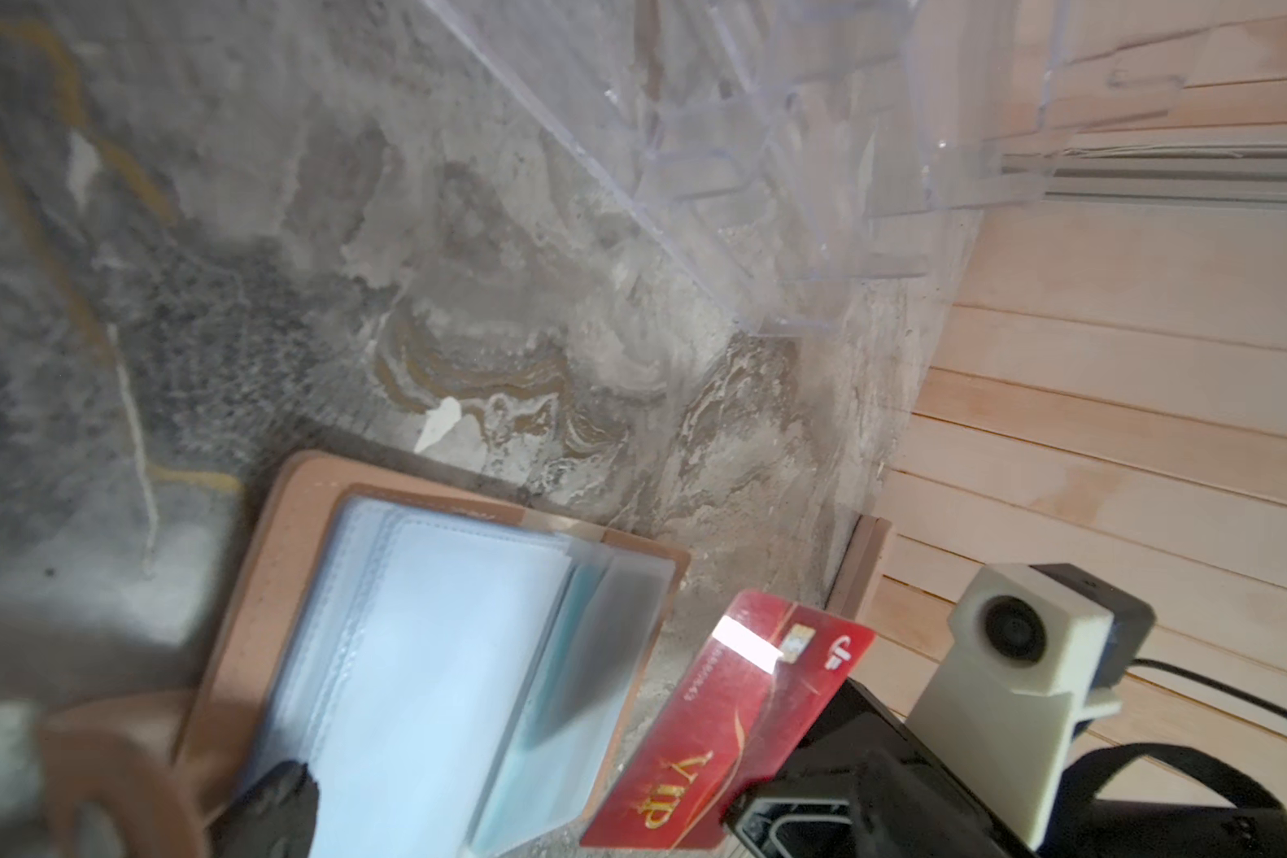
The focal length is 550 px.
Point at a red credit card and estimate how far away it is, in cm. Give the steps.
Position in the image: (776, 658)
Opposite edges: (637, 847), (811, 608)
Apparent size = √((811 − 637)² + (847 − 608)²) = 296 px
Physical size ≈ 8.4 cm
Depth = focal length × physical size ÷ apparent size = 550 × 8.4 ÷ 296 = 15.6 cm
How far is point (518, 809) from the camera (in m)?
0.17
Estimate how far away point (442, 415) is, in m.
0.11
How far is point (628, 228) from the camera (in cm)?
14.0
